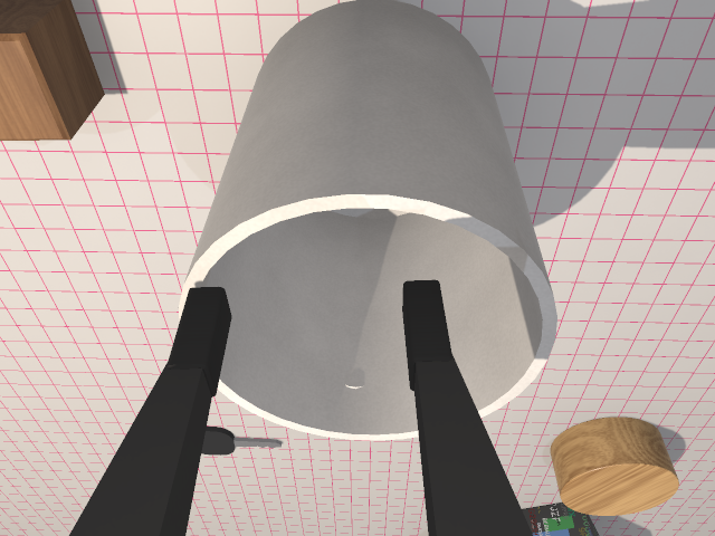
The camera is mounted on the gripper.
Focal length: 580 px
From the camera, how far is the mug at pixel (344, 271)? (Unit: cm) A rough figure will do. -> 20 cm
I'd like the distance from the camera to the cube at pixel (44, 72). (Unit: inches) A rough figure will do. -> 6 in
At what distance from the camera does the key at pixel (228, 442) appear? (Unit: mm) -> 342 mm
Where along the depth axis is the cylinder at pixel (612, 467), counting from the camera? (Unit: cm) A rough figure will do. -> 30 cm
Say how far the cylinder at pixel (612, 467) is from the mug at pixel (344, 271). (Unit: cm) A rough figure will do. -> 20 cm
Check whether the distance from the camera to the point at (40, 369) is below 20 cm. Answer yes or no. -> no
